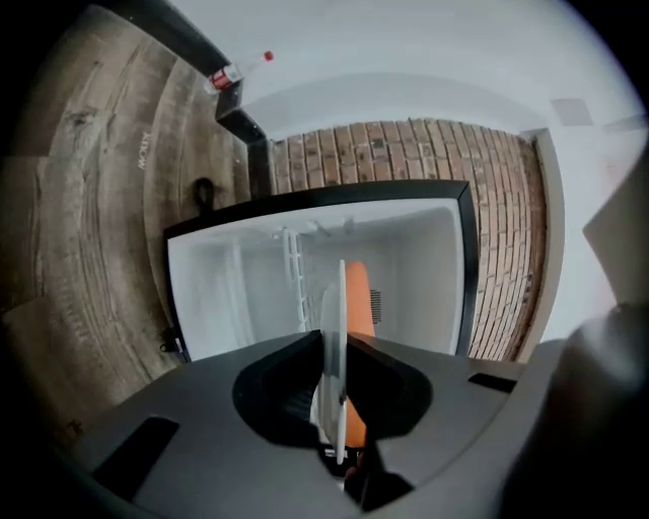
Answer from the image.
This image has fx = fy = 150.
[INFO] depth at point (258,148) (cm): 49
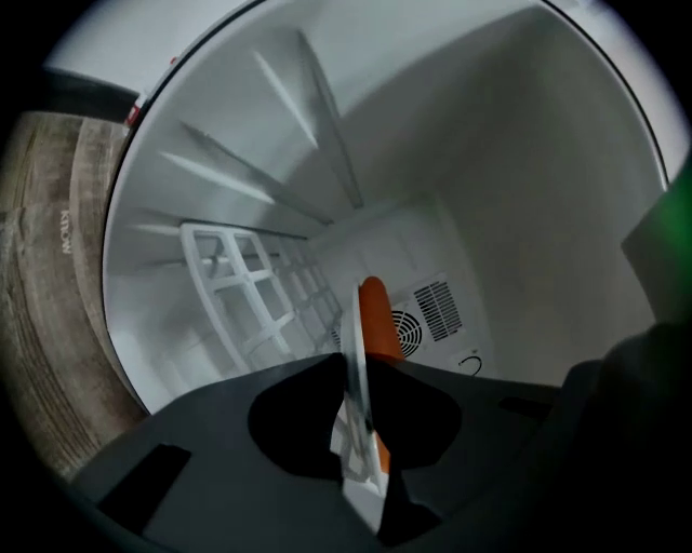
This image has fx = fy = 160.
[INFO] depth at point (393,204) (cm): 20
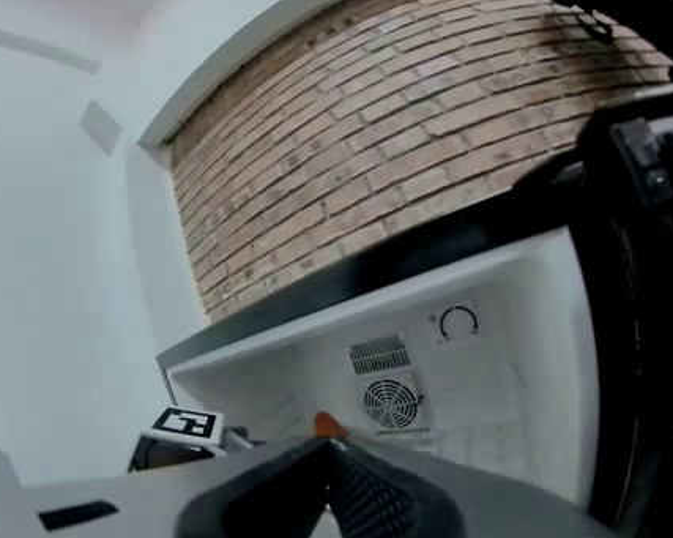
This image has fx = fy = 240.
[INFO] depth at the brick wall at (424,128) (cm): 52
